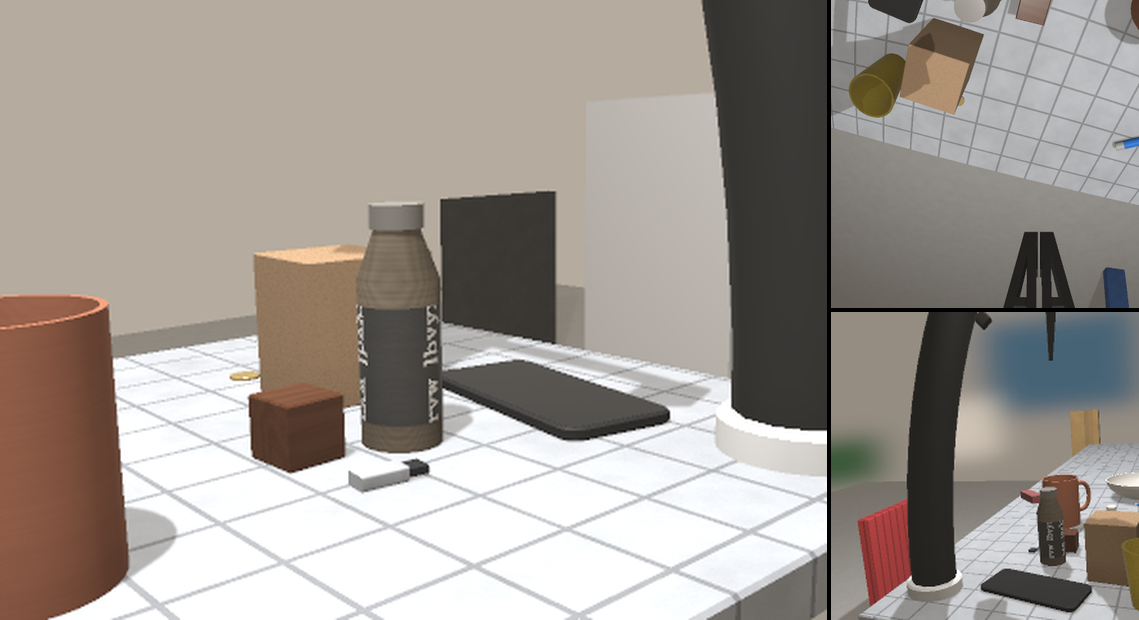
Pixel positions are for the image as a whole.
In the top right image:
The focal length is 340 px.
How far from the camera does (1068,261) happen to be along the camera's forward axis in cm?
224.8

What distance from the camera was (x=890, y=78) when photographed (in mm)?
434

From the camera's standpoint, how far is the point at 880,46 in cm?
47.8

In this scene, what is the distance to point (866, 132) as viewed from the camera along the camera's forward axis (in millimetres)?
598

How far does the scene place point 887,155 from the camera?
5.947 feet

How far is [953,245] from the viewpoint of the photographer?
230.8 cm

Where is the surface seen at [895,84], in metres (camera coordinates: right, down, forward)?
(-0.123, -0.093, 0.441)

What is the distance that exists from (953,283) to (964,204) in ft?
3.657

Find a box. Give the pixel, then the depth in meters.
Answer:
(940,65), 0.378 meters

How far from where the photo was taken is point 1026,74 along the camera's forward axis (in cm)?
47.1

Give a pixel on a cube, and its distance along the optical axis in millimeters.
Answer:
(1034, 5), 368 millimeters

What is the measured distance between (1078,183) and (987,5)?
0.397 m

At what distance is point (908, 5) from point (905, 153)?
4.631 feet

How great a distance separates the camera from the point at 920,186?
1941 millimetres

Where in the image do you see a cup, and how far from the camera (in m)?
(874,89), 0.485 m

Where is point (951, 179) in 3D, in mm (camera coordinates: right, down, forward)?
(-187, 138, 1854)
